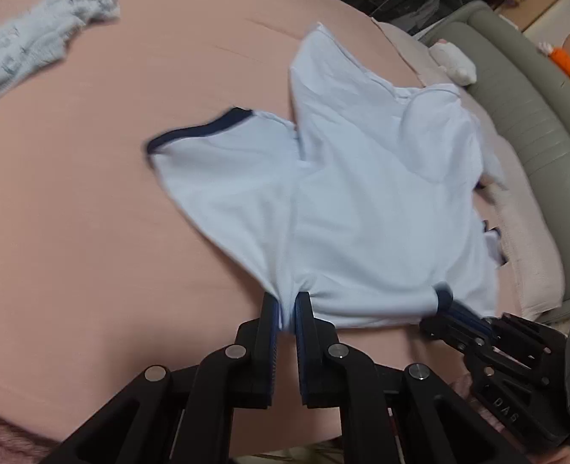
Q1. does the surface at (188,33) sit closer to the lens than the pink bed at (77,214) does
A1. No

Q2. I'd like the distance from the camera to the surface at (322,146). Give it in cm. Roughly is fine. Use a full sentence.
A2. Looking through the camera, the surface at (322,146) is about 21 cm away.

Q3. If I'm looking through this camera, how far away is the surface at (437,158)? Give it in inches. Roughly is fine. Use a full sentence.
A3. The range from the camera to the surface at (437,158) is 12 in.

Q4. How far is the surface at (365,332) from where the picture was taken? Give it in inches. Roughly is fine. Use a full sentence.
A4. The depth of the surface at (365,332) is 7 in.

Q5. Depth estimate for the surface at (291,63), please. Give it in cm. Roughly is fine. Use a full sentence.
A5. In this image, the depth of the surface at (291,63) is roughly 31 cm.

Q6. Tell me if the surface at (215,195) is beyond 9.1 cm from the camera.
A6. Yes

